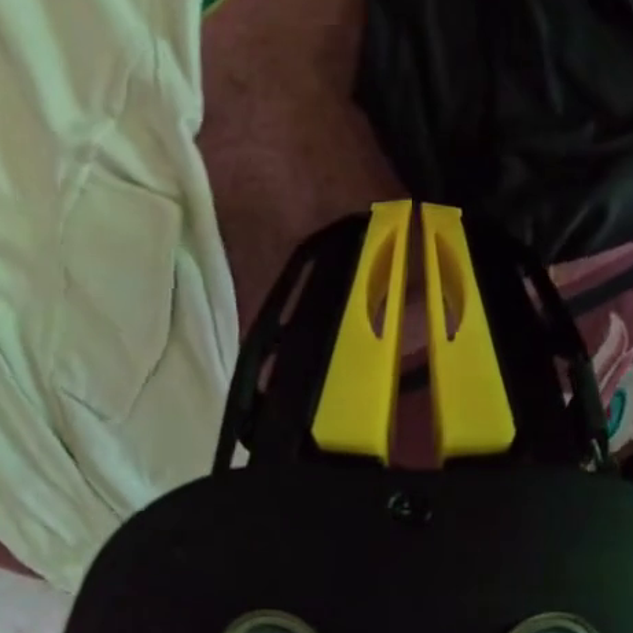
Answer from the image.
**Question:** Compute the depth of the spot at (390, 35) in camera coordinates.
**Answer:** The camera is 5.5 inches from the spot at (390, 35).

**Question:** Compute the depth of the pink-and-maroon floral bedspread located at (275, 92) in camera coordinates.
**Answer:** The camera is 6.3 inches from the pink-and-maroon floral bedspread located at (275, 92).

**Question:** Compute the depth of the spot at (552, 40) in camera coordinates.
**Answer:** The camera is 5.3 inches from the spot at (552, 40).

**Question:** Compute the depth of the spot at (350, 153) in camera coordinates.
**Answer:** The camera is 6.7 inches from the spot at (350, 153).

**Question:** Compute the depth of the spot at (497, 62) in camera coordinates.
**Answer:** The camera is 5.6 inches from the spot at (497, 62).

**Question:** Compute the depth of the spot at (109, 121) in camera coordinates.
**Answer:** The camera is 6.2 inches from the spot at (109, 121).

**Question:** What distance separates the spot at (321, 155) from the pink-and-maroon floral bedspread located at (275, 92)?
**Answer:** Best guess: 1.5 inches.

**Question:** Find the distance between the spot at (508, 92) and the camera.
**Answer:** The camera is 5.8 inches from the spot at (508, 92).

